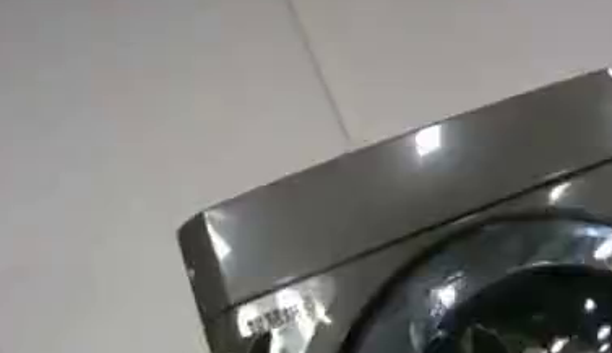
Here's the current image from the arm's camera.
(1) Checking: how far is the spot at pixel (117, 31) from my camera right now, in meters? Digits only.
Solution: 1.844
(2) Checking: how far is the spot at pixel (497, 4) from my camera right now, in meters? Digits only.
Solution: 1.835
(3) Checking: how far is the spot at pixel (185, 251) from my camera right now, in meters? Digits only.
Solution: 0.698
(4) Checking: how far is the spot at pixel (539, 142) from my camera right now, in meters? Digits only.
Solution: 0.694
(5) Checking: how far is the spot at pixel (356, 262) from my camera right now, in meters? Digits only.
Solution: 0.640
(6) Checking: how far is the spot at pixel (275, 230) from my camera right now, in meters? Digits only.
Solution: 0.668
